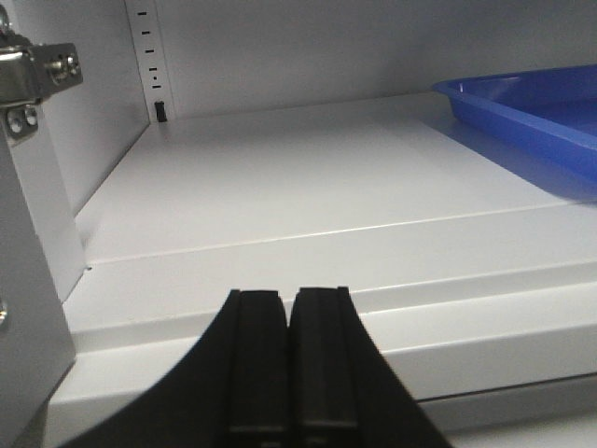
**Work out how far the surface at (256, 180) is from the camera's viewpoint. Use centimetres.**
34.1 cm

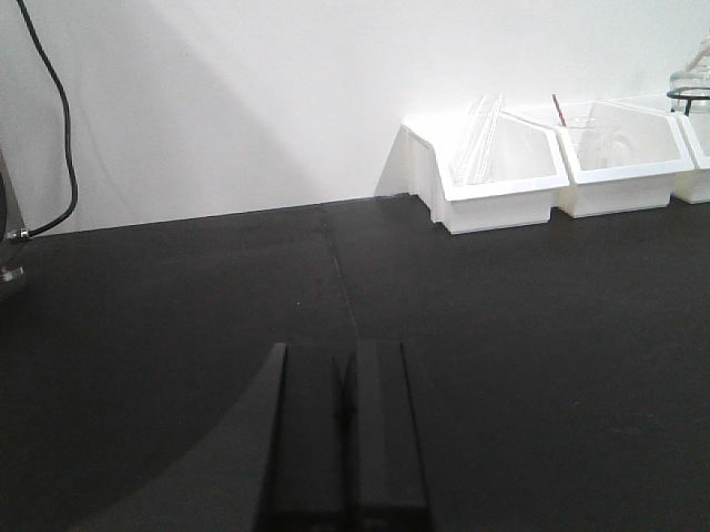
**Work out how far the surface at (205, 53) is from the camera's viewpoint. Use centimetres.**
77.7 cm

